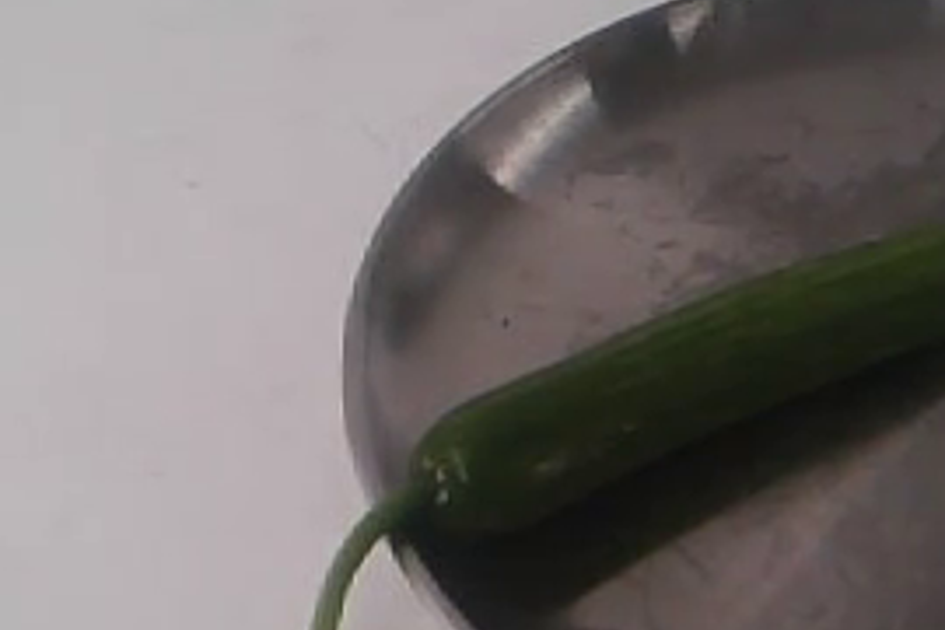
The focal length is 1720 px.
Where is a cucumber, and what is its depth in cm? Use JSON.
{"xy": [733, 355], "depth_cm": 30.8}
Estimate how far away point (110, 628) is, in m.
0.301
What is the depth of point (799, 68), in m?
0.400
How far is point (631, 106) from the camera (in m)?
0.393
